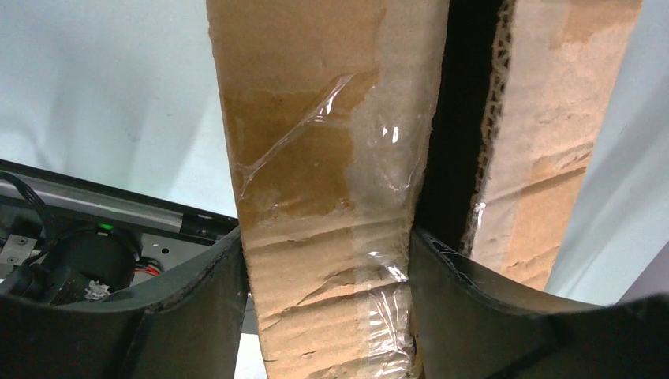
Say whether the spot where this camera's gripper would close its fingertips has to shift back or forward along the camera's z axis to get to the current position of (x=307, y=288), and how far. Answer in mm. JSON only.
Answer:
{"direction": "back", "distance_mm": 30}

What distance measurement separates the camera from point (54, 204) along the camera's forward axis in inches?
10.60

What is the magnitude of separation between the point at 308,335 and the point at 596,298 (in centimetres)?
72.0

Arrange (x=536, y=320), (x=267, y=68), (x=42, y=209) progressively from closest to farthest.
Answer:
(x=536, y=320) → (x=267, y=68) → (x=42, y=209)

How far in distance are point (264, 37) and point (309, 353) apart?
11.6 cm

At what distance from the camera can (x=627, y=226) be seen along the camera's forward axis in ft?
1.83

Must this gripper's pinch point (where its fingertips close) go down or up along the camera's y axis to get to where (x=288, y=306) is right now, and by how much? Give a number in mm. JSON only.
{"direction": "down", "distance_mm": 24}

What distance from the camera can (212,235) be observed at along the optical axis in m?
0.33

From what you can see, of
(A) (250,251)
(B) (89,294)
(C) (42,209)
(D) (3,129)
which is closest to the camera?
(A) (250,251)

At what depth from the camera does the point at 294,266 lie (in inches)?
4.49

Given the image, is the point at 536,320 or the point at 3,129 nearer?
the point at 536,320

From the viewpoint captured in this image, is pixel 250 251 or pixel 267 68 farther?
pixel 250 251

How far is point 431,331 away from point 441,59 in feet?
0.28

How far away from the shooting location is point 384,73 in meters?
0.09

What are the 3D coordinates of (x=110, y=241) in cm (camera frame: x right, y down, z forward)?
(-18.5, 4.1, 27.4)

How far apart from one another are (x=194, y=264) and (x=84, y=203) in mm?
244

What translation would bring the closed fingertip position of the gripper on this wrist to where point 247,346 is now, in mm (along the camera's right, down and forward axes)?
(-102, 164, 244)

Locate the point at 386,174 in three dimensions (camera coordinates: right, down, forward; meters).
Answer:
(0.016, -0.005, 0.108)

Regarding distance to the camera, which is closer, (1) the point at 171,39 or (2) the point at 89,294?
(2) the point at 89,294

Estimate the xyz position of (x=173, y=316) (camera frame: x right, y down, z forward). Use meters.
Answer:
(-0.034, 0.026, 0.070)

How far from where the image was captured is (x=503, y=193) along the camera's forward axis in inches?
4.70

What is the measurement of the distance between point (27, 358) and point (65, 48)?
272 mm

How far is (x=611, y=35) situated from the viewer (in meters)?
0.11

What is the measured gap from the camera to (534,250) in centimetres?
14.4

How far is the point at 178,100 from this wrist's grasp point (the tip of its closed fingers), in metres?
0.19

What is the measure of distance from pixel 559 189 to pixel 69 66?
1.019 ft

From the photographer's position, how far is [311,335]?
0.13m
